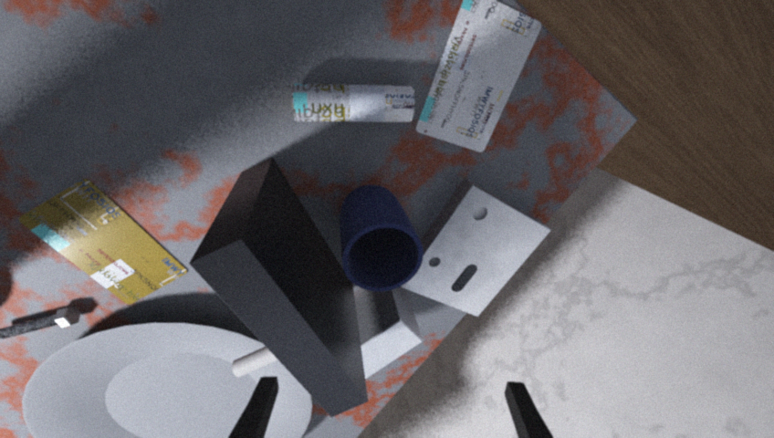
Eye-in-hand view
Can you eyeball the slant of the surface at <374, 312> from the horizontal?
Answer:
about 90°
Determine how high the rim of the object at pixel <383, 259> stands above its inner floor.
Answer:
about 5.8 centimeters
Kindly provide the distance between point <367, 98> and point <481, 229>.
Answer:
about 12.9 centimeters
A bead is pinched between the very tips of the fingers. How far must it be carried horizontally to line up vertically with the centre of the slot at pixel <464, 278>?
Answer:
about 11.5 centimeters
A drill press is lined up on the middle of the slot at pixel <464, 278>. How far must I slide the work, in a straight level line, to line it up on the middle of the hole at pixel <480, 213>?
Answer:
about 5.9 centimeters
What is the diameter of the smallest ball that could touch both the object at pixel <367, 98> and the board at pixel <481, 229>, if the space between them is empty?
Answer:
about 6.4 centimeters
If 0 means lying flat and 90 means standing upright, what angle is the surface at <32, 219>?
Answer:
about 0°
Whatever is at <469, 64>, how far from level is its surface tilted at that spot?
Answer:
about 0°
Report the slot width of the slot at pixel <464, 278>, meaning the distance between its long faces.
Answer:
about 1.1 centimeters
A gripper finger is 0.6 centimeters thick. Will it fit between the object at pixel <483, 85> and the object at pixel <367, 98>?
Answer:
yep
